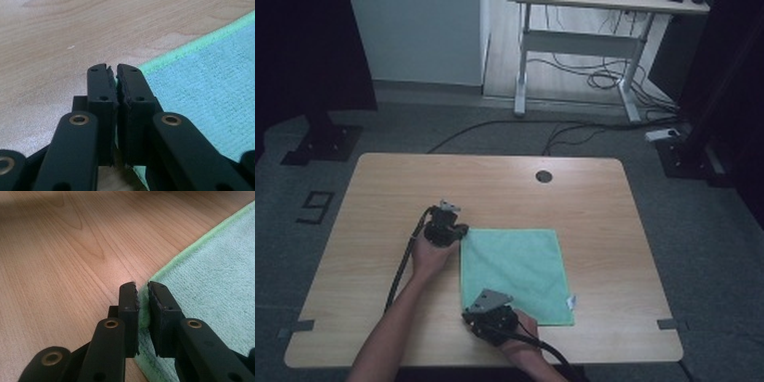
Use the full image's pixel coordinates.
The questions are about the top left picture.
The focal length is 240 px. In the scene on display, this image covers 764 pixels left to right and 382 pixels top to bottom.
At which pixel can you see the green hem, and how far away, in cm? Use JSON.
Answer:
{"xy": [198, 46], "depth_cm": 14.3}

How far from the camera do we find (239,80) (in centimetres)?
13.4

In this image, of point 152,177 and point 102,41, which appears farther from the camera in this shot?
point 102,41

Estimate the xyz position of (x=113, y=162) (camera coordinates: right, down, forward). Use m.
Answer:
(-0.005, 0.024, 0.086)

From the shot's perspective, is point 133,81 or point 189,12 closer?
point 133,81

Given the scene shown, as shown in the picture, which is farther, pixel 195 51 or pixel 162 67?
pixel 195 51

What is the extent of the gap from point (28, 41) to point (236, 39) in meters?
0.12

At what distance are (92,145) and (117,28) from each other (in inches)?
3.45

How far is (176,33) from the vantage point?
143mm

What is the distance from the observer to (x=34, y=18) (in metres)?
0.12

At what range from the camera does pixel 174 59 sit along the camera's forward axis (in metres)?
0.13

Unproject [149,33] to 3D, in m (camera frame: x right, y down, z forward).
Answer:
(0.012, -0.036, 0.138)

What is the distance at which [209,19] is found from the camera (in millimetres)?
154

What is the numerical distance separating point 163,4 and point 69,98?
8.7cm

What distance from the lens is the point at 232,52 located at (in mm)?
147

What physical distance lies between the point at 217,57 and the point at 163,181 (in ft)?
0.30

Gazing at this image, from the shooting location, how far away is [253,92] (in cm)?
12.4

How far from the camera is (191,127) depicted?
0.243ft
